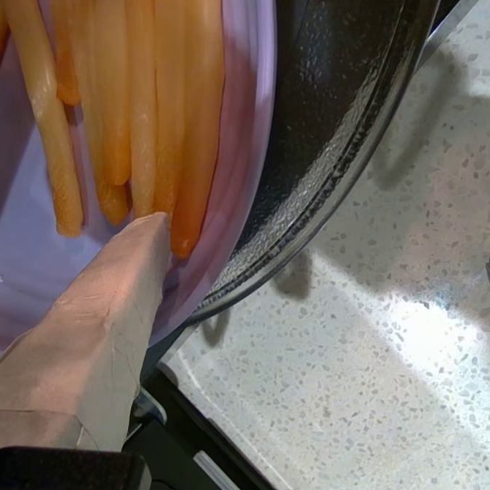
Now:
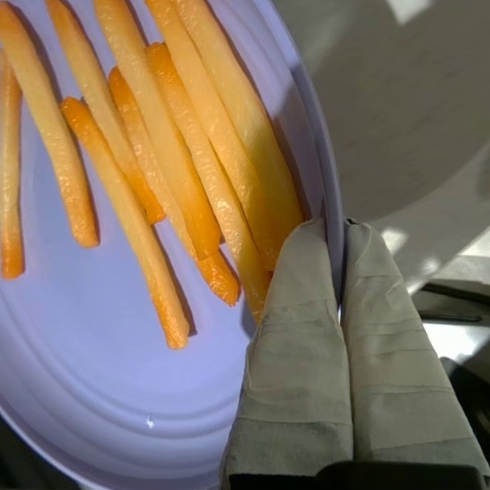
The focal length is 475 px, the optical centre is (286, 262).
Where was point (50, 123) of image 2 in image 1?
out of view
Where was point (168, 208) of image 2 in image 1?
moved
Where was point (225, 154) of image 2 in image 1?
moved
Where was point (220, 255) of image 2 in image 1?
moved
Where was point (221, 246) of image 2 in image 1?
moved
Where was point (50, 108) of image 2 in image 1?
out of view
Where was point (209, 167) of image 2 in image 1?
moved
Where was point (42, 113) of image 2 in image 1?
out of view
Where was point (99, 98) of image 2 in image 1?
out of view
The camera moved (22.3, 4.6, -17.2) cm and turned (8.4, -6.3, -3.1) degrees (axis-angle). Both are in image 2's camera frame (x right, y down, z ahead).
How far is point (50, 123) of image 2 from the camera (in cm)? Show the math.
In image 1: out of view, so can't triangulate
Depth by eye ≈ 16.6 cm
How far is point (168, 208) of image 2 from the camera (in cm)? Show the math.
In image 1: it moved, so can't triangulate
Depth by eye ≈ 15.2 cm
